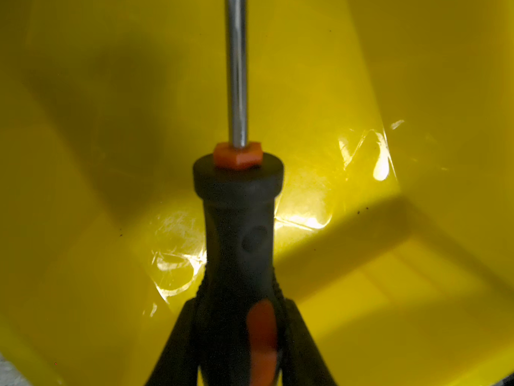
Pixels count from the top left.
How much up-down offset separates the bin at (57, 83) from the TCP's approach line in the tool frame?
[A] 7.1 centimetres up [B] 7.1 centimetres down
A
how much left or right till im lined up with the screwdriver at (240, 334)
(Unit: centimeters)
0.1 centimetres left
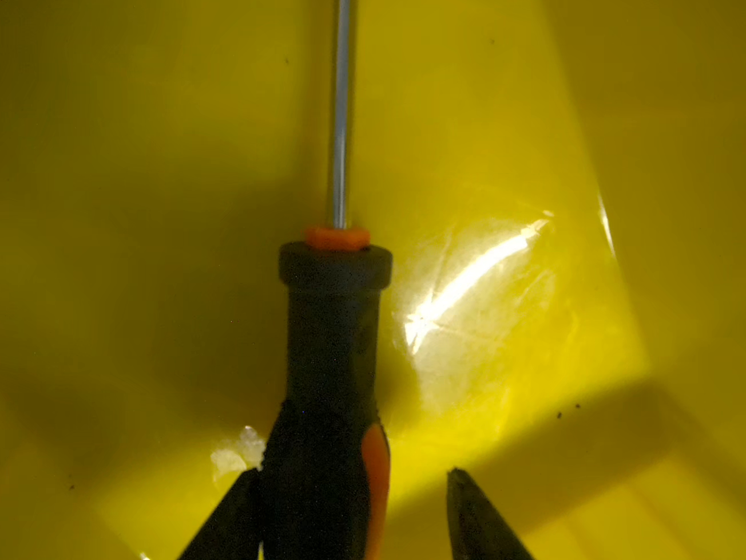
How much up-down offset separates the screwdriver from the TCP's approach line in the tool frame?
[A] 2.3 centimetres down [B] 2.3 centimetres up
B
how much left or right till im lined up with the screwdriver
(Unit: centimeters)
0.6 centimetres left
